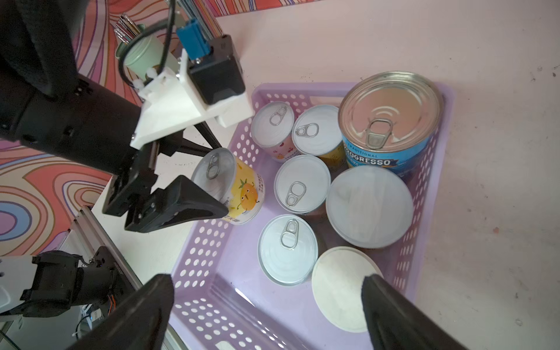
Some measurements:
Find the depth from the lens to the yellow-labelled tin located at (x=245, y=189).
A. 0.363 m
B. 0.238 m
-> B.
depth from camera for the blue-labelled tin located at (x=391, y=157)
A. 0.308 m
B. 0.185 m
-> B.
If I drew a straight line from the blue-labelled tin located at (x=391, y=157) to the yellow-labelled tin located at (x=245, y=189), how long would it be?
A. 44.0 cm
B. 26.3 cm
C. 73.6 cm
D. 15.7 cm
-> D.
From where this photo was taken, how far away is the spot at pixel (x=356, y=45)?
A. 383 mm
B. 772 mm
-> A.
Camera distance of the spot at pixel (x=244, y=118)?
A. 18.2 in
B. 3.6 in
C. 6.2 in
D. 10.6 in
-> C.
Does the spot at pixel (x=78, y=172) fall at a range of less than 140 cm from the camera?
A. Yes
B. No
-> A.
